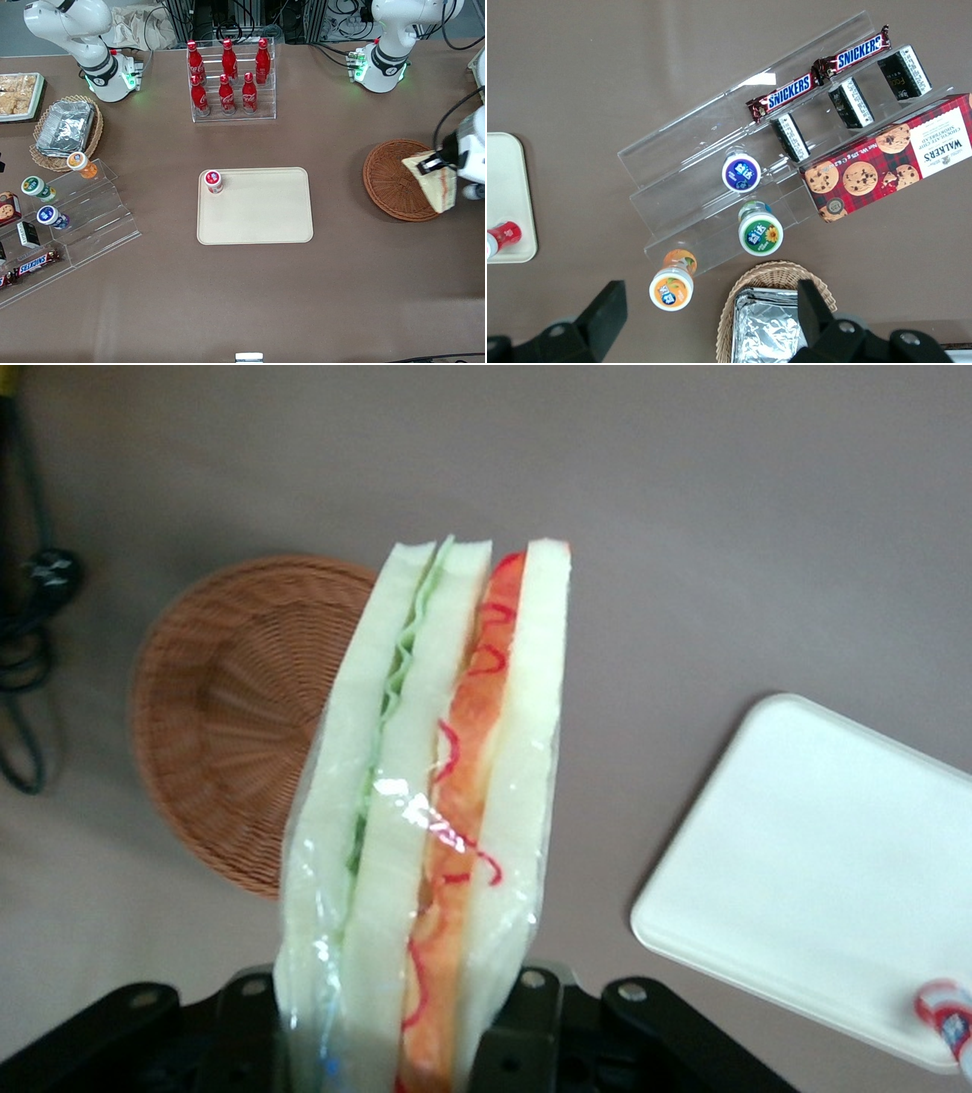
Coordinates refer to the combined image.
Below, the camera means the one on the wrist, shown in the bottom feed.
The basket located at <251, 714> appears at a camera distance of 20 inches.
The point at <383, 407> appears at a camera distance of 18 inches.
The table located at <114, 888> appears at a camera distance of 23 inches.
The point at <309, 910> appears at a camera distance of 4 inches.
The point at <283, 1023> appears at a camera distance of 4 inches.
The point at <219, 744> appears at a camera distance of 20 inches.
